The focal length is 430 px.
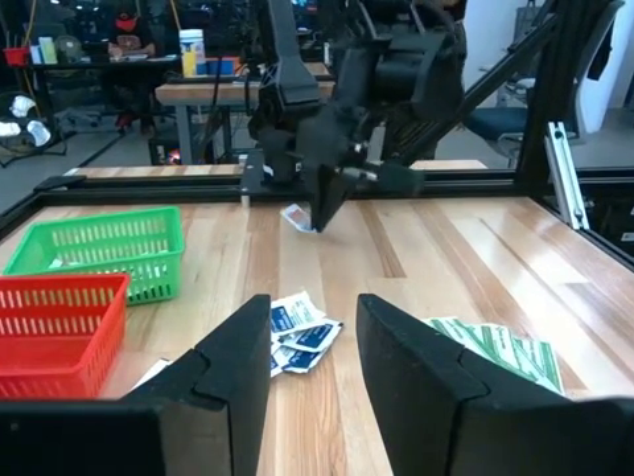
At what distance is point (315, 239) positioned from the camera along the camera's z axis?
0.53 meters

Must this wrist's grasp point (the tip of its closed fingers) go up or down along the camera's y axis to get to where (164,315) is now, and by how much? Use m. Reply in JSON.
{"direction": "down", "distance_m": 0.052}

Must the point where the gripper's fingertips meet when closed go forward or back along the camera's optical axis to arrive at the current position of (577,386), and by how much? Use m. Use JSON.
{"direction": "forward", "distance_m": 0.212}

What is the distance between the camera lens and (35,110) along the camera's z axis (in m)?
3.45

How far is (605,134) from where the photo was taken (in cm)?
386.0

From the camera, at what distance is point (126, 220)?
0.46m

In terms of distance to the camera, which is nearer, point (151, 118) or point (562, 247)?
point (562, 247)

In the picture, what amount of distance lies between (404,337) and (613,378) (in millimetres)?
332

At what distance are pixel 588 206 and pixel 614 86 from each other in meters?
4.16

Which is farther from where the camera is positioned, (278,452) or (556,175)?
(556,175)

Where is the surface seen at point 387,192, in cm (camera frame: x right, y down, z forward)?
(10.2, -6.7, 64.3)

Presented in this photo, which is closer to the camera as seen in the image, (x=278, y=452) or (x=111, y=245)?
(x=278, y=452)

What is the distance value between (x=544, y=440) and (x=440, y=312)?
1.209 ft

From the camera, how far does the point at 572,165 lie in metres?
0.59

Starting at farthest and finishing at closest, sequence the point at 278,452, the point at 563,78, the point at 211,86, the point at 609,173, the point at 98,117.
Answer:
the point at 98,117 > the point at 211,86 > the point at 609,173 > the point at 563,78 > the point at 278,452

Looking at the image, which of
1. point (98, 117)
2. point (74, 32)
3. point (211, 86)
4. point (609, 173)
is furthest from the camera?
point (98, 117)

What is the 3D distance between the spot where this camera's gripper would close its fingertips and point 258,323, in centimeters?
2.7

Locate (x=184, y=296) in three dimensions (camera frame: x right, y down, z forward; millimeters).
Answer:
(-132, 58, 412)

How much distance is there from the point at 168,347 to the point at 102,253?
0.17 m

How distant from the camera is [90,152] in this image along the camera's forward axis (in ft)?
12.28

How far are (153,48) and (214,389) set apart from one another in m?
3.99

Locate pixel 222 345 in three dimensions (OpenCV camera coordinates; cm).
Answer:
(-1.7, 1.9, 7.4)

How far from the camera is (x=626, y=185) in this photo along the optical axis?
2.129 feet

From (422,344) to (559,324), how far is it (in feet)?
1.20

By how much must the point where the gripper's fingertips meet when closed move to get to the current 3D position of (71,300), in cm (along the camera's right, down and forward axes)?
(-20.5, 3.2, 22.9)

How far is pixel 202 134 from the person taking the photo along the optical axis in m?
2.05

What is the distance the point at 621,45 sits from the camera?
3612mm
